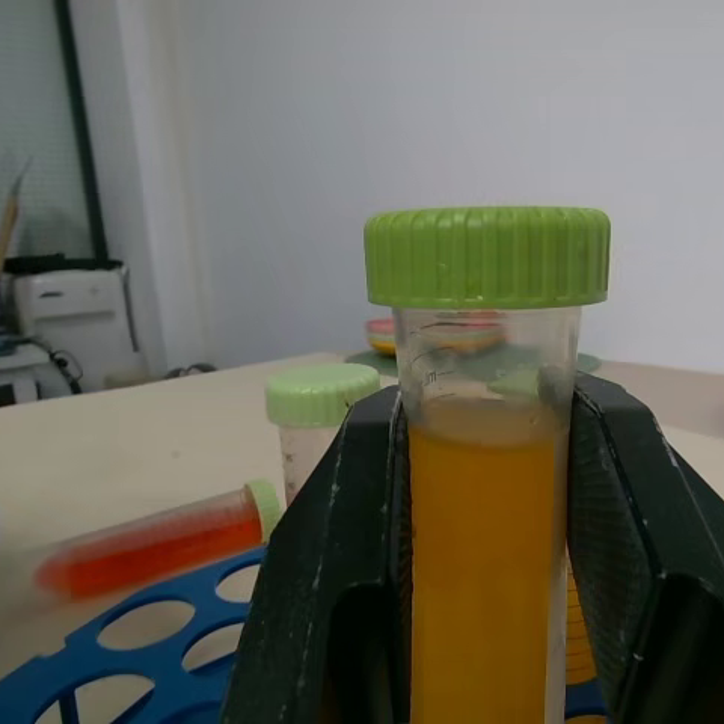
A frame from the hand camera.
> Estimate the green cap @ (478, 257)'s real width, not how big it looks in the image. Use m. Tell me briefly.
About 0.012 meters across.
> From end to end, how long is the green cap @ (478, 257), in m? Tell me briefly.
It measures roughly 0.031 meters.
